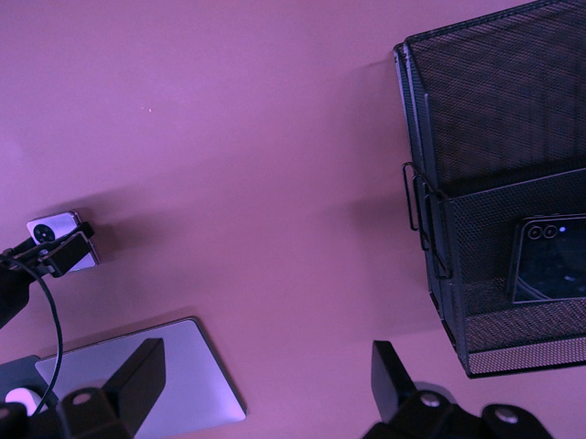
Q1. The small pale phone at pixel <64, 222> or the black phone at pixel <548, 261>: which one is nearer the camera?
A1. black phone

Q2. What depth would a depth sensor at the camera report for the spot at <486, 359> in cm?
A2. 36.8

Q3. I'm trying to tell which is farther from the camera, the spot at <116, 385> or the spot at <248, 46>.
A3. spot at <248, 46>

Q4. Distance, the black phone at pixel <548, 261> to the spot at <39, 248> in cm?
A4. 54.7

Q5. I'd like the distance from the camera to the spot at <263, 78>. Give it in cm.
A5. 41.8

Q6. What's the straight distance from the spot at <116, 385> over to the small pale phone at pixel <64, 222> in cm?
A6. 45.1

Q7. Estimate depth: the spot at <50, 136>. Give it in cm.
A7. 46.2

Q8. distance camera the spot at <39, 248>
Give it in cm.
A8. 42.0

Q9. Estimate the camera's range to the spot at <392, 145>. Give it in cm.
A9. 43.3

